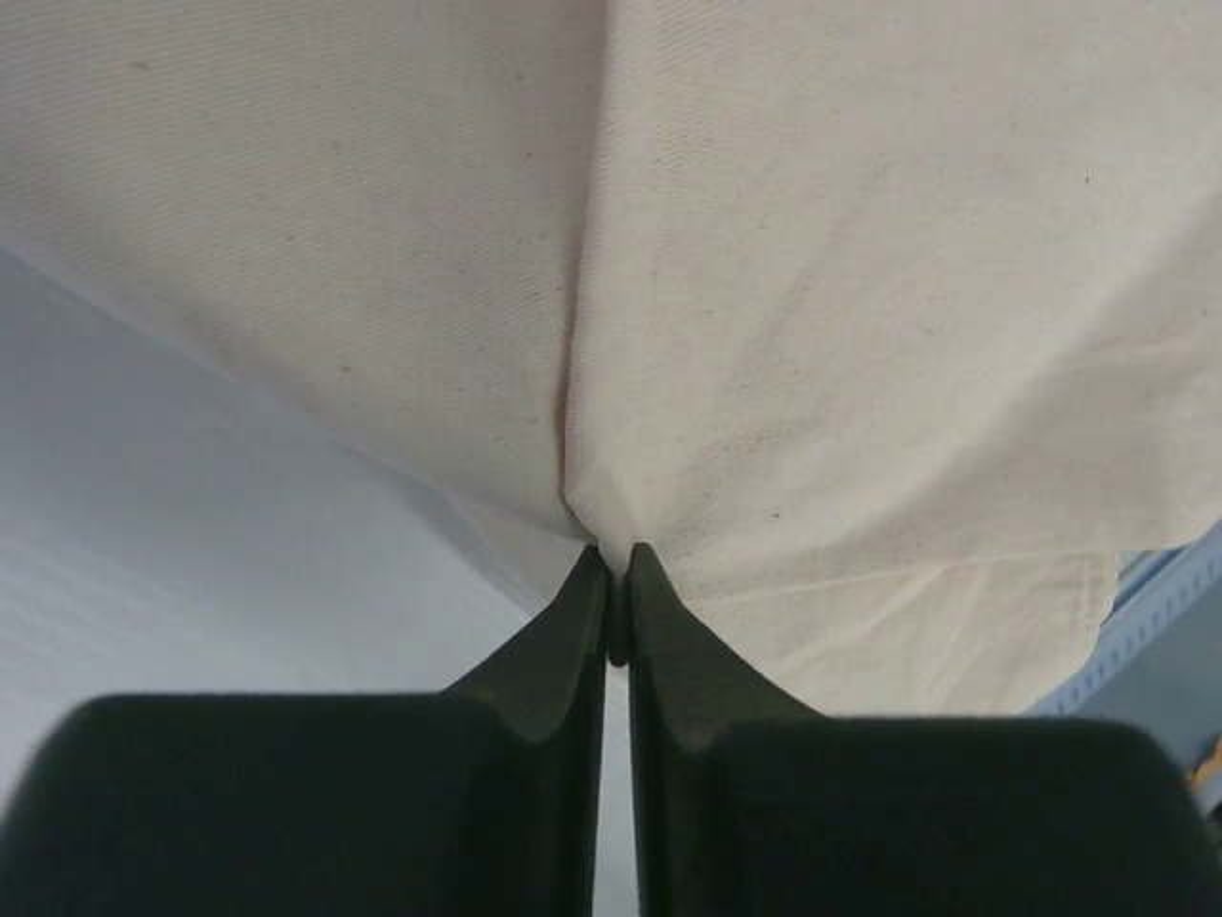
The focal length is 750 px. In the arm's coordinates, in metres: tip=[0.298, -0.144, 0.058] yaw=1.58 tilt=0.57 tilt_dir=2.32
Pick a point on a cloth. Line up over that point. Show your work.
Cloth: at (802, 287)
Going straight down, the gripper lands at: (569, 503)
Offset right in the picture ~ 0.057 m
Offset up in the picture ~ 0.044 m
Picture right, in the arm's axes = (cos(yaw), sin(yaw)) = (cos(1.58), sin(1.58)) = (-0.009, 1.000)
Picture up, in the arm's axes = (-sin(yaw), cos(yaw)) = (-1.000, -0.009)
Move = offset right * picture right + offset up * picture up = 0.057 * (-0.009, 1.000) + 0.044 * (-1.000, -0.009) = (-0.045, 0.057) m
Goal = tip + move = (0.298, -0.144) + (-0.045, 0.057) = (0.253, -0.087) m
Distance to move = sqrt((-0.045)**2 + 0.057**2) = 0.073 m
Lined up to begin with (within 0.02 m)? 0.073 >= 0.02, so no
